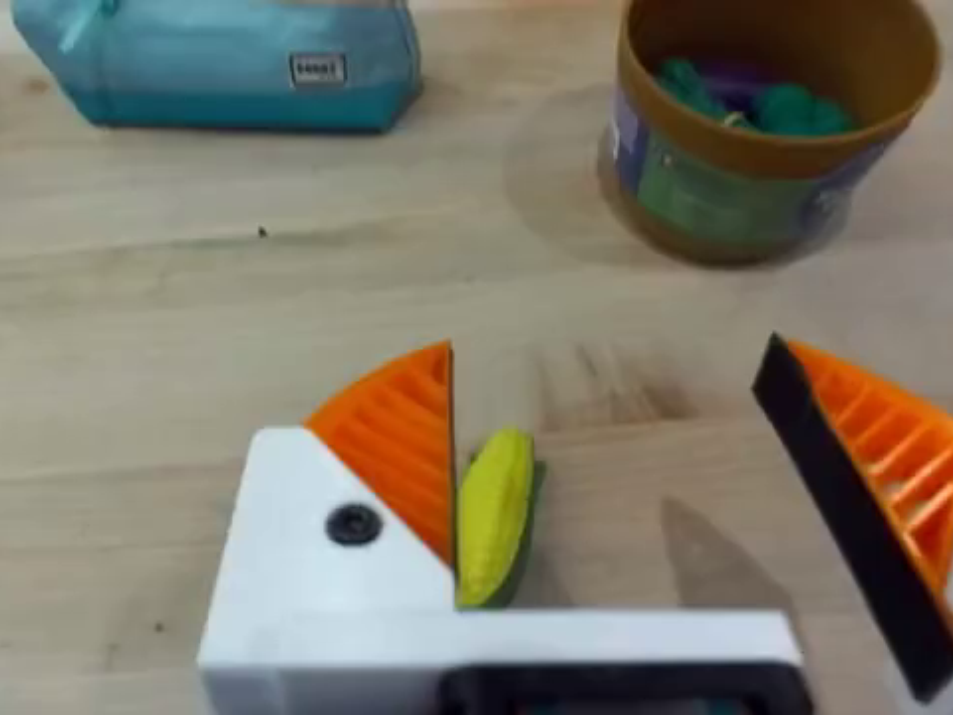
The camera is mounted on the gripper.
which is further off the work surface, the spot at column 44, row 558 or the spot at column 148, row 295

The spot at column 44, row 558

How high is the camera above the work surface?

Roughly 0.316 m

